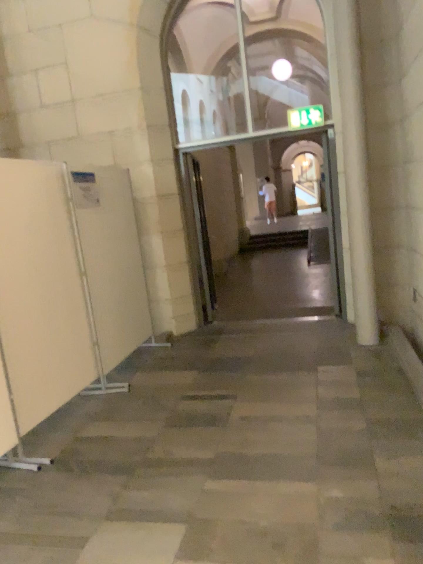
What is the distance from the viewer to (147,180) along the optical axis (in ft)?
16.4

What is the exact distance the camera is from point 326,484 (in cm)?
236

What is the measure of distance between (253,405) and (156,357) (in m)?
1.55

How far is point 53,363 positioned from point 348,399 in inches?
84.4

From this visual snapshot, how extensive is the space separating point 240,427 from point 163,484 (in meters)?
0.72

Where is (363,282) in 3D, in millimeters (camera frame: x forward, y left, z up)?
(4375, -1432, -16)

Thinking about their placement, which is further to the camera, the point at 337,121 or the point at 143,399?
the point at 337,121

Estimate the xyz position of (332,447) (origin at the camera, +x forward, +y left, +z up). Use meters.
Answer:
(2.69, -0.70, -0.97)

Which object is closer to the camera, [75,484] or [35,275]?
[75,484]

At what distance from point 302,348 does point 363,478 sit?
2113mm

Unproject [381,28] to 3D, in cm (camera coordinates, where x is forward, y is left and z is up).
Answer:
(390, -142, 212)

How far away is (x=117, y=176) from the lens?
181 inches

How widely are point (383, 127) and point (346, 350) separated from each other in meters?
2.22

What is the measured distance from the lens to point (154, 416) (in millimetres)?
3375

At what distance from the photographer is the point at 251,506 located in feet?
7.41

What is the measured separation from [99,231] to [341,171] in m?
2.26

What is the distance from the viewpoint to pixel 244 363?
4.23 metres

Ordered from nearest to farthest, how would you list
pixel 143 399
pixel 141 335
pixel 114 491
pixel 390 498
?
1. pixel 390 498
2. pixel 114 491
3. pixel 143 399
4. pixel 141 335

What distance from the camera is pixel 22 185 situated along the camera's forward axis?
10.5 ft

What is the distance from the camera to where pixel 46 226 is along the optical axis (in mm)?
3404

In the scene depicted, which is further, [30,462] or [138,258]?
[138,258]

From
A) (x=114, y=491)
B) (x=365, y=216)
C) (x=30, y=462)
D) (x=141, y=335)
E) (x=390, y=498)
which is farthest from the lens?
(x=141, y=335)

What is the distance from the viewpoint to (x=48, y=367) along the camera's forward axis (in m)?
3.32
